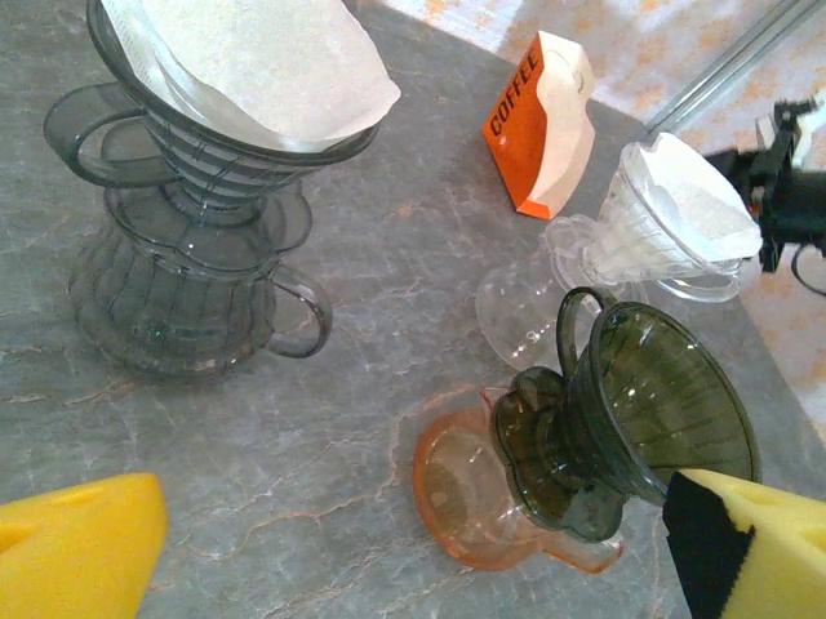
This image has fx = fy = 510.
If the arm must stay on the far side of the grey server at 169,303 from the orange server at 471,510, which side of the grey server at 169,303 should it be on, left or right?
Left
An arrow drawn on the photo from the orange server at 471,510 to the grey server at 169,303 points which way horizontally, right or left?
Left
